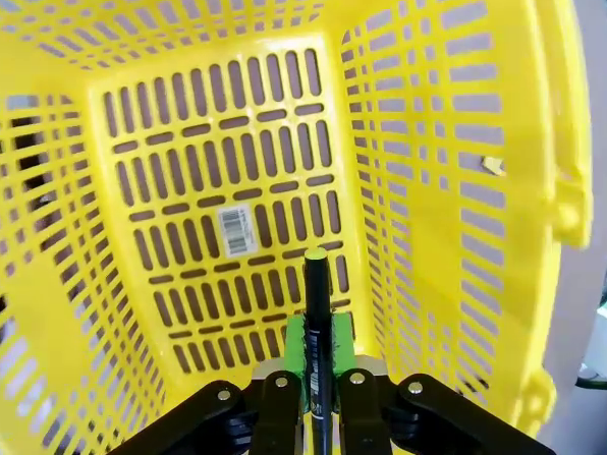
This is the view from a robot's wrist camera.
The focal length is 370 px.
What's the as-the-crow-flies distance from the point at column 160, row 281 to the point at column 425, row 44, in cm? Just about 25.1 cm.
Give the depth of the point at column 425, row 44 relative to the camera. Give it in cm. It's 14.5 cm away.
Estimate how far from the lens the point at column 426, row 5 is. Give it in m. Somewhere near 0.134 m.
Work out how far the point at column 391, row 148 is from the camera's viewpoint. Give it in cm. Roughly 20.5 cm.
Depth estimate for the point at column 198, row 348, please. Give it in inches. Roughly 11.9 in from the viewpoint.
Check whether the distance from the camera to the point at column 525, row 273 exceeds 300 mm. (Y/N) N
